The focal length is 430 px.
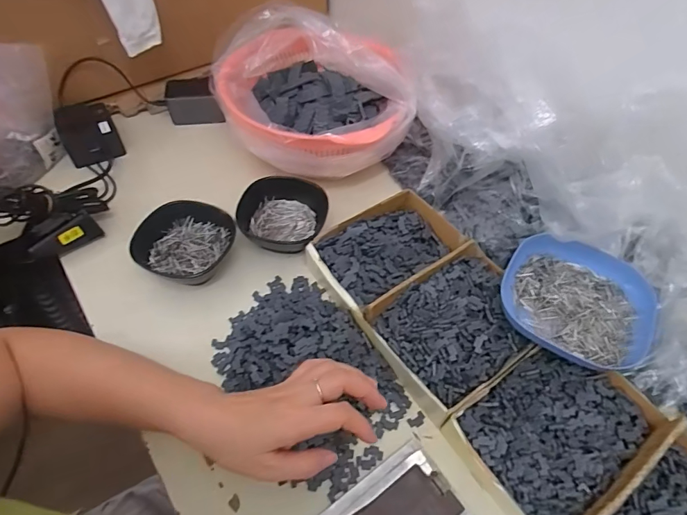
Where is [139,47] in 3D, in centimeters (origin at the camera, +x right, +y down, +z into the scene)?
(-28.1, -28.9, 58.8)

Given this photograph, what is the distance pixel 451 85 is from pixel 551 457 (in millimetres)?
408

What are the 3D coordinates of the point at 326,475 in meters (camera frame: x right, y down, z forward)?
(-0.015, 0.196, 0.384)

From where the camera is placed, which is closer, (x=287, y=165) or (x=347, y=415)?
(x=347, y=415)

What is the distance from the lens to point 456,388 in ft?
1.347

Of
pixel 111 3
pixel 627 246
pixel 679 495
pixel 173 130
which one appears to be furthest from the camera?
pixel 173 130

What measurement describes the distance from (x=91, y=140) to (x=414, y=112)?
441mm

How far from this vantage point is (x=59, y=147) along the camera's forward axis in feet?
1.940

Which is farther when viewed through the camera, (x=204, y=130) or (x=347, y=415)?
(x=204, y=130)

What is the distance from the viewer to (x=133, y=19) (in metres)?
0.565

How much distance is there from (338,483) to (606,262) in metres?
0.361

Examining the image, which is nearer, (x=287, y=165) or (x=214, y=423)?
(x=214, y=423)

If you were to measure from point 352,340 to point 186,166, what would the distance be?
1.264ft

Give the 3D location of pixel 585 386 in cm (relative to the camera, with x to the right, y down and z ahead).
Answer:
(23.6, 12.6, 41.6)

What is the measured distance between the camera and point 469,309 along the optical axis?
1.482 feet

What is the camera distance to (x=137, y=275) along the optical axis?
1.641 ft

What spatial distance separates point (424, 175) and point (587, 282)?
0.800 ft

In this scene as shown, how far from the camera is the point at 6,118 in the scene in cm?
54.9

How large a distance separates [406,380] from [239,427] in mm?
193

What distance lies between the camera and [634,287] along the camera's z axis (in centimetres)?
44.7

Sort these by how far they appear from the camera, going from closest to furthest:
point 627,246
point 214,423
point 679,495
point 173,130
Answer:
point 214,423
point 679,495
point 627,246
point 173,130

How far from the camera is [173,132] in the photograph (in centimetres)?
67.0

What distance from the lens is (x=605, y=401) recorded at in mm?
408
